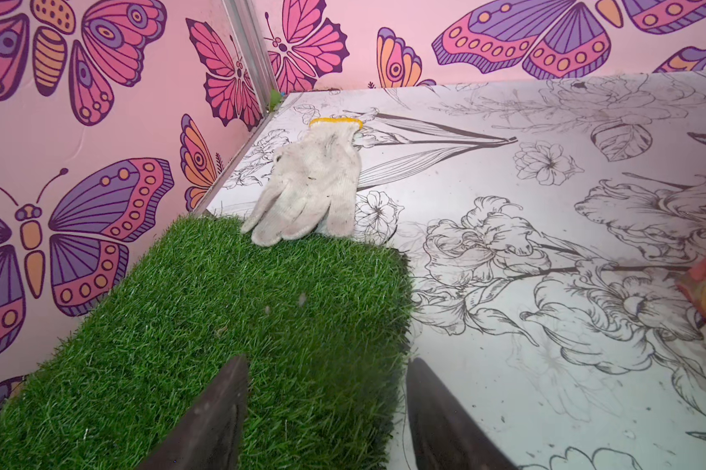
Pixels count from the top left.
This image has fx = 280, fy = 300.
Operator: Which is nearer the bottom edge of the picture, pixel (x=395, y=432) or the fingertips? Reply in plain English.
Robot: Pixel (x=395, y=432) is closer to the bottom edge than the fingertips.
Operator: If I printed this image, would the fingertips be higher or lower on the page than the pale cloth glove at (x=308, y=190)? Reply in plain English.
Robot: In the image, the fingertips appear lower than the pale cloth glove at (x=308, y=190).
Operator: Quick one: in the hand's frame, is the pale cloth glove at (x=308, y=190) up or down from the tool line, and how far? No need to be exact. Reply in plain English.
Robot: It's 4 cm down.
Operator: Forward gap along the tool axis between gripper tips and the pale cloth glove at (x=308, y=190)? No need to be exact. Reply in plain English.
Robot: Approximately 24 cm.
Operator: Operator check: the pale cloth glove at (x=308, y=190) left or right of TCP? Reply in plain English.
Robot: Looks like left.
